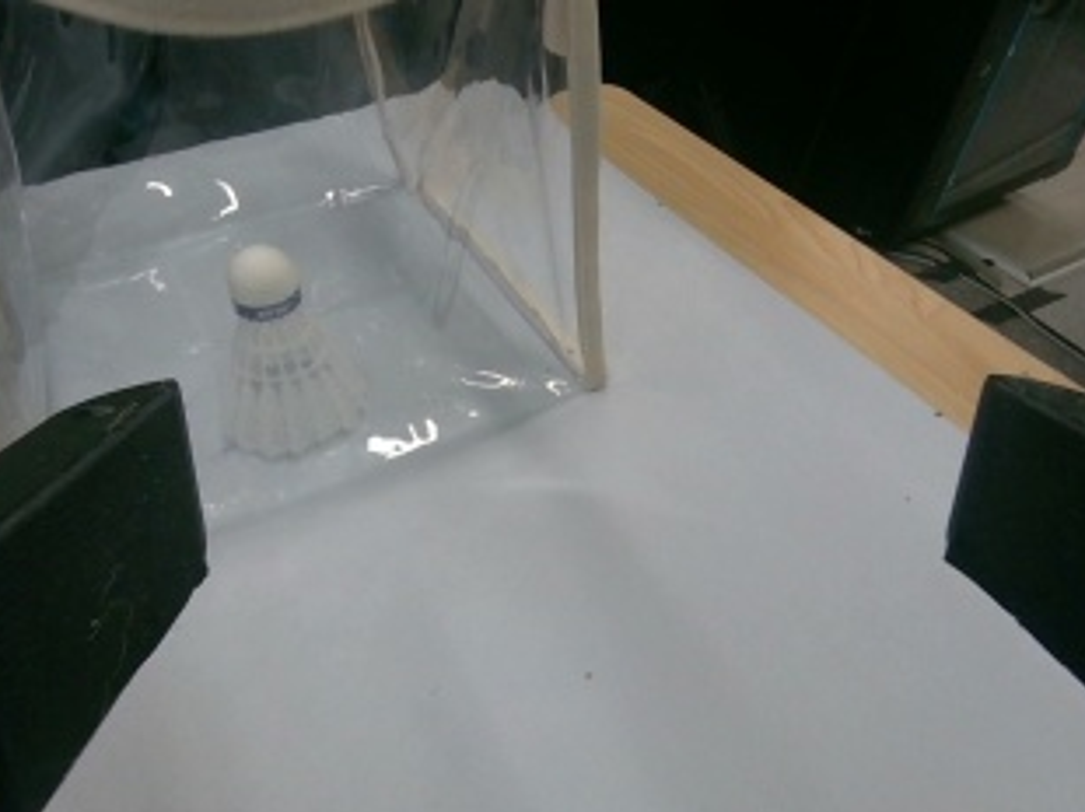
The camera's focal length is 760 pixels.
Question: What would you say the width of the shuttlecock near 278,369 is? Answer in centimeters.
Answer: 5.3 centimeters

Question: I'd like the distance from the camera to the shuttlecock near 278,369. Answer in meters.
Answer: 0.348 meters

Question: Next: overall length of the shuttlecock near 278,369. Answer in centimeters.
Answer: 7.9 centimeters

